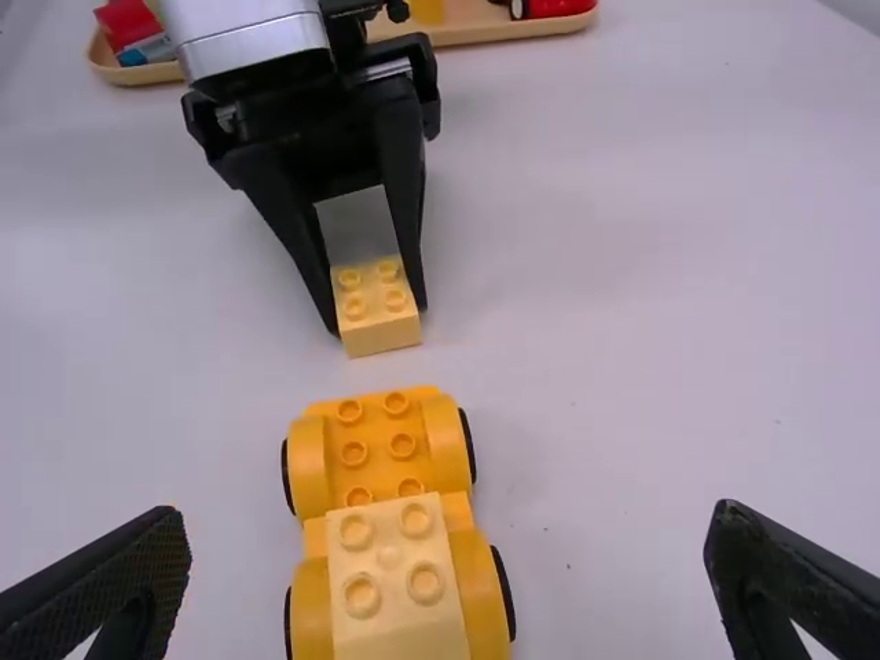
Determine whether the yellow plastic block at (377,312) is narrower than 2 inches. (yes/no) -> yes
